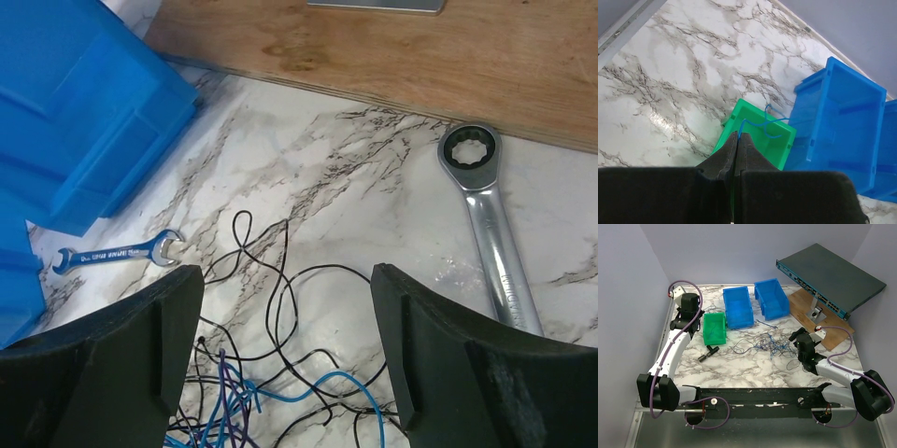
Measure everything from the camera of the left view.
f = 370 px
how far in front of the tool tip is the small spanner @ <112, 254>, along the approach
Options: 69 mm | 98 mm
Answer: 98 mm
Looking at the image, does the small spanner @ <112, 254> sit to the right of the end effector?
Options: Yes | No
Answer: No
